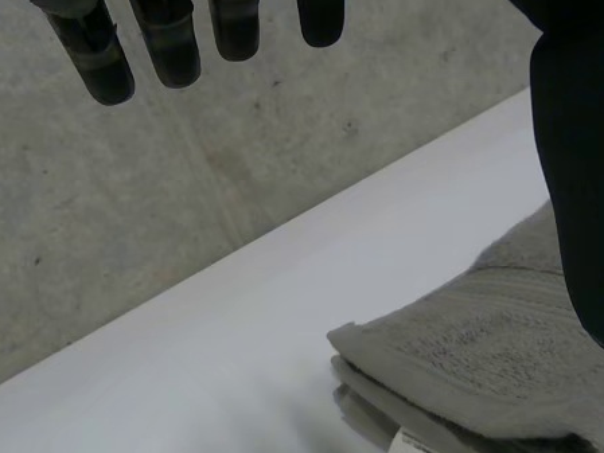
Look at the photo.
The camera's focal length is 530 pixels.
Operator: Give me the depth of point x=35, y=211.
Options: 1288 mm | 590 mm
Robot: 590 mm
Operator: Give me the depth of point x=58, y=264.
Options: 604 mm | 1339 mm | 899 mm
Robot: 604 mm
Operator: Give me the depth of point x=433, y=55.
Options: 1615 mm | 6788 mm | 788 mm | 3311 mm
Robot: 788 mm
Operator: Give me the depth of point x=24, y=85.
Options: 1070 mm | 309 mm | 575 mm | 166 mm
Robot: 575 mm
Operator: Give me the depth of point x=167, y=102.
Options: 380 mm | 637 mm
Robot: 637 mm
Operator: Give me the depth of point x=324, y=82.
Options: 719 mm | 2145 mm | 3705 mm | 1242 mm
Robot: 719 mm
